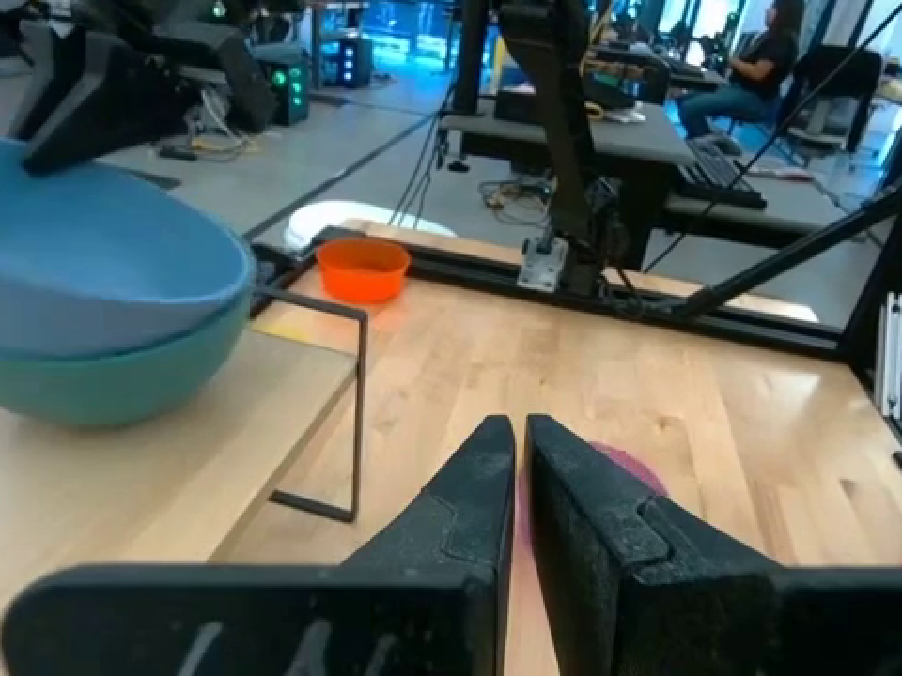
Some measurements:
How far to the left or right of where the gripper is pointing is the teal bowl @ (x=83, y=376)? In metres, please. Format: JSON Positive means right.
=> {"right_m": -0.168}
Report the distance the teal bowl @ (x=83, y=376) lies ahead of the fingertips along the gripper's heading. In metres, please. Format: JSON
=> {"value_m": 0.132}
